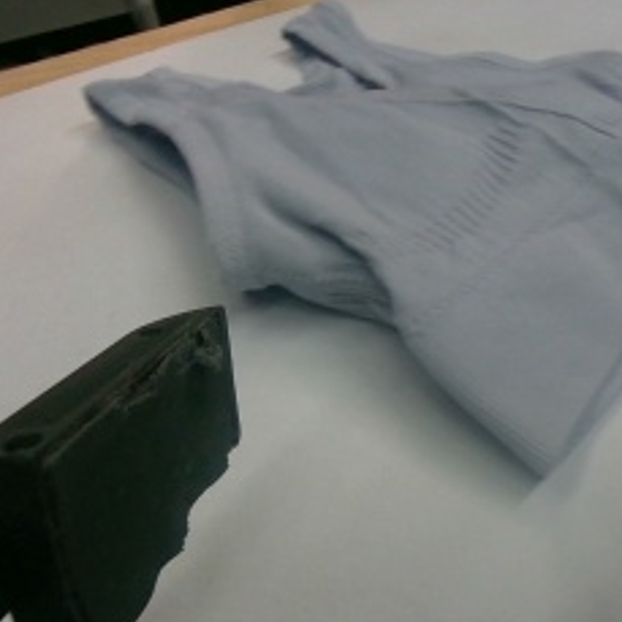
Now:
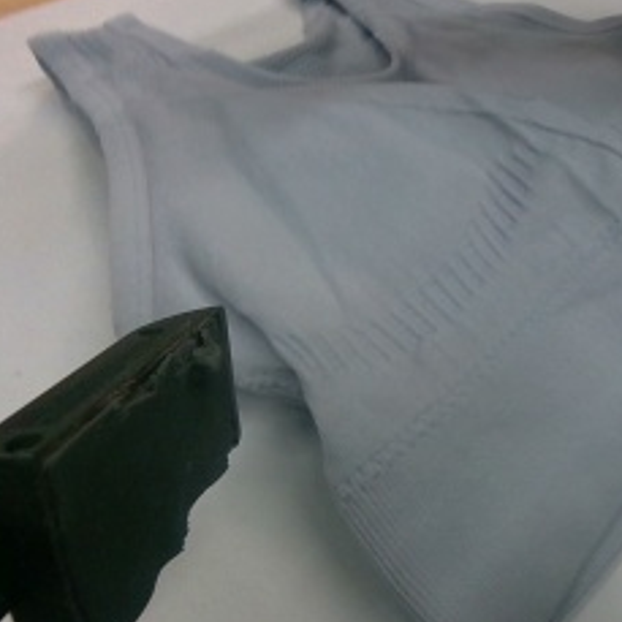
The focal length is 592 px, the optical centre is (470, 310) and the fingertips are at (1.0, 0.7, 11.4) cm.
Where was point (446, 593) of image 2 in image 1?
[501, 396]
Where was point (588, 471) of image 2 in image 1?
[590, 330]
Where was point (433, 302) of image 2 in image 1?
[456, 221]
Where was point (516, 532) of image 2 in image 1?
[543, 364]
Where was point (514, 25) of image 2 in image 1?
[477, 67]
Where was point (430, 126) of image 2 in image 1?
[433, 114]
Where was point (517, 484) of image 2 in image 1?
[539, 334]
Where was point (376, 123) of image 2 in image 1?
[393, 112]
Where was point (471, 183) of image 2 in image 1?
[471, 147]
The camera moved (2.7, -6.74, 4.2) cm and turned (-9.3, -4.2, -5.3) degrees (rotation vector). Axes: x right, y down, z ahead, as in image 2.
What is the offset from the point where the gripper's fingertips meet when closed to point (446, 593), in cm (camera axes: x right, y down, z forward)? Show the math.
Same point in image 1: (501, 396)
Lens distortion: small
With the camera's turn undone = (501, 396) rotated by (9.3, 4.2, 5.3) degrees = (541, 304)
Shift in y = 304 - 593 = -289 px
Pixels from centre = 304 - 310 = -6 px
Depth = (focal length · move down - pixels from centre · move ahead) / shift = (592 · (-6.74) - (-6) · 4.2) / (-289) = (-3990.08 - (-25.2)) / (-289) = -3964.88 / (-289) = 13.7 cm
Right of the camera = (x - centre x) · depth / focal length = (446 - 470) · 13.7 / 592 = -0.6 cm
Down from the camera = (y - centre y) · depth / focal length = (593 - 310) · 13.7 / 592 = 6.5 cm
Offset = (right, down, depth) - fingertips = (-0.6, 6.5, 13.7) - (1.0, 0.7, 11.4) = (-1.6, 5.8, 2.3) cm
Between the fingers? no
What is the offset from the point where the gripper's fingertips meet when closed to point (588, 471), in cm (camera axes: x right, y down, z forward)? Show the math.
Same point in image 1: (590, 330)
Lens distortion: small
With the camera's turn undone = (590, 330) rotated by (9.3, 4.2, 5.3) degrees = (639, 246)
Shift in y = 246 - 471 = -225 px
Pixels from centre = 246 - 310 = -64 px
Depth = (focal length · move down - pixels from centre · move ahead) / shift = (592 · (-6.74) - (-64) · 4.2) / (-225) = (-3990.08 - (-268.8)) / (-225) = -3721.28 / (-225) = 16.5 cm
Right of the camera = (x - centre x) · depth / focal length = (588 - 470) · 16.5 / 592 = 3.3 cm
Down from the camera = (y - centre y) · depth / focal length = (471 - 310) · 16.5 / 592 = 4.5 cm
Offset = (right, down, depth) - fingertips = (3.3, 4.5, 16.5) - (1.0, 0.7, 11.4) = (2.3, 3.8, 5.1) cm
Between the fingers? no
